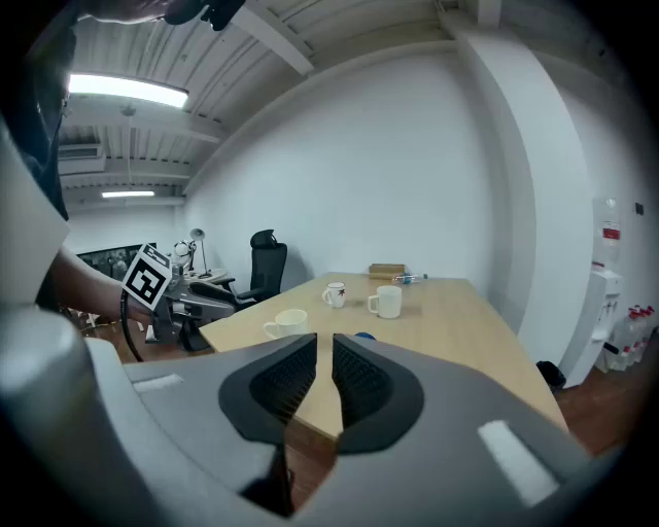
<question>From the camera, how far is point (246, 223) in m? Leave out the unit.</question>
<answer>1.76</answer>
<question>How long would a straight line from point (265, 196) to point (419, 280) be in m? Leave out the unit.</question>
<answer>1.61</answer>
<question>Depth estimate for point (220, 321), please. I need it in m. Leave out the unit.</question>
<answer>0.53</answer>
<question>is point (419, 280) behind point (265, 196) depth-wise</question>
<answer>No</answer>
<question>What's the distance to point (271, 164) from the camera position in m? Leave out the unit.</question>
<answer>1.42</answer>
